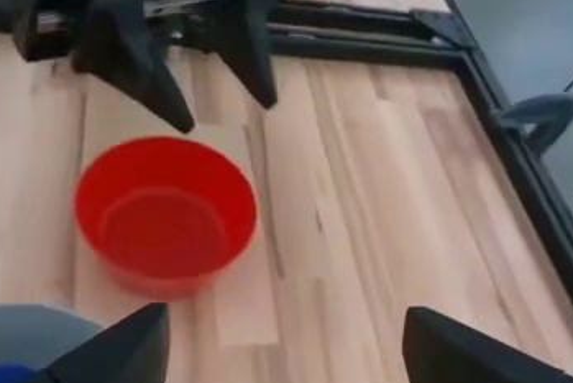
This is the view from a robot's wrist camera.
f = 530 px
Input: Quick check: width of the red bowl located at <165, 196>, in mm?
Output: 113
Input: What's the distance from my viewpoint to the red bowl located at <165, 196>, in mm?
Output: 406
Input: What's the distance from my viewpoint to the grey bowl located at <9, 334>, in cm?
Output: 27.8
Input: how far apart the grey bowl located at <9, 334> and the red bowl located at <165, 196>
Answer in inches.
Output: 6.4
